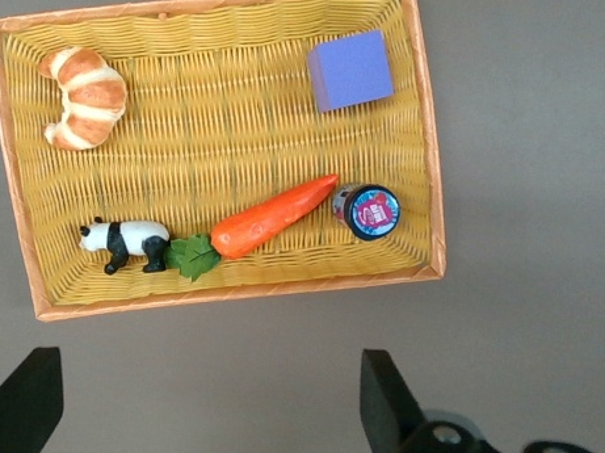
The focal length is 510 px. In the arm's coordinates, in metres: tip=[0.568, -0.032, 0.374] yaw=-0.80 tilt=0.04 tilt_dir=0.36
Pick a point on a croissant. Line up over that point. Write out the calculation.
Croissant: pixel (95, 95)
Spot straight below the gripper: (228, 232)
Gap right in the picture ≈ -0.123 m
Gap up in the picture ≈ 0.135 m
Picture right, in the arm's axes = (cos(yaw), sin(yaw)) = (cos(-0.80), sin(-0.80)) = (0.697, -0.717)
Picture up, in the arm's axes = (-sin(yaw), cos(yaw)) = (0.717, 0.697)
Move = gap right × picture right + gap up × picture up = -0.123 × (0.697, -0.717) + 0.135 × (0.717, 0.697) = (0.011, 0.182) m
New position = tip + move = (0.568, -0.032) + (0.011, 0.182) = (0.579, 0.150) m
Length of the move = √(0.011² + 0.182²) = 0.182 m
Lined up before the move (within 0.02 m)? 0.182 ≥ 0.02, so no
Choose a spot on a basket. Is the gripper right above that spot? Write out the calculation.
Basket: pixel (222, 129)
Spot straight below the gripper: (228, 232)
Gap right in the picture ≈ -0.004 m
Gap up in the picture ≈ 0.103 m
Picture right, in the arm's axes = (cos(yaw), sin(yaw)) = (cos(-0.80), sin(-0.80)) = (0.697, -0.717)
Picture up, in the arm's axes = (-sin(yaw), cos(yaw)) = (0.717, 0.697)
Move = gap right × picture right + gap up × picture up = -0.004 × (0.697, -0.717) + 0.103 × (0.717, 0.697) = (0.071, 0.075) m
New position = tip + move = (0.568, -0.032) + (0.071, 0.075) = (0.639, 0.043) m
Length of the move = √(0.071² + 0.075²) = 0.103 m
Lined up (within 0.02 m)? 0.103 ≥ 0.02, so no
